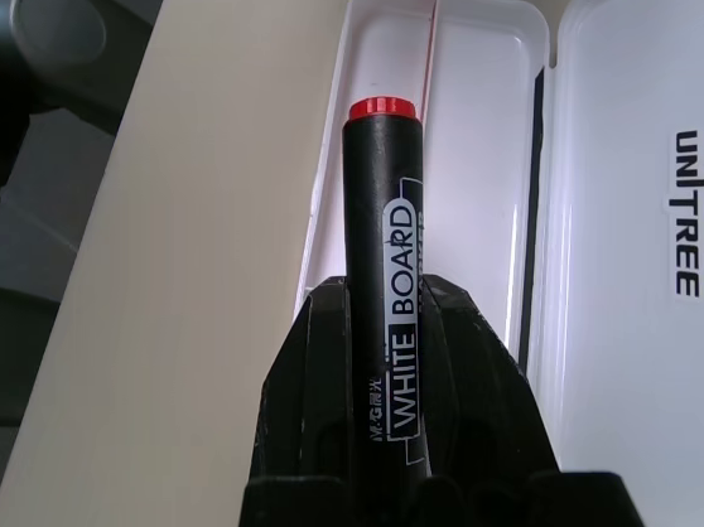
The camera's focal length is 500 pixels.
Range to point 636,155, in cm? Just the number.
17.0
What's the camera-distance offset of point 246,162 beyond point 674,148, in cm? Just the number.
4.4
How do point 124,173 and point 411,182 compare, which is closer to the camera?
point 411,182
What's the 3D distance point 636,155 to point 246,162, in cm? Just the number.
14.5
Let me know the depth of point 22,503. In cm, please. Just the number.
17.3
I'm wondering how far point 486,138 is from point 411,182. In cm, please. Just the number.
11.0
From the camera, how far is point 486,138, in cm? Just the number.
20.7
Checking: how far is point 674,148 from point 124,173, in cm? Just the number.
20.1
